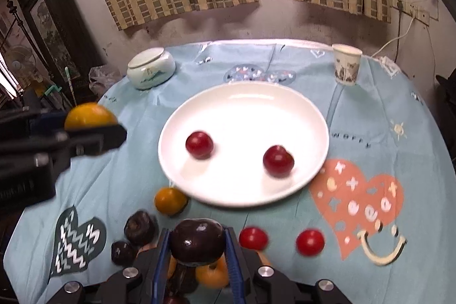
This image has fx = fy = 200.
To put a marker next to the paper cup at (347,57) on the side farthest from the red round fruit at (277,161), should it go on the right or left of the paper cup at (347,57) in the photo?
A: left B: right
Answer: B
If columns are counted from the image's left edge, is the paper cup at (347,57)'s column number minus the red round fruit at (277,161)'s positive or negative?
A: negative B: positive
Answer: B
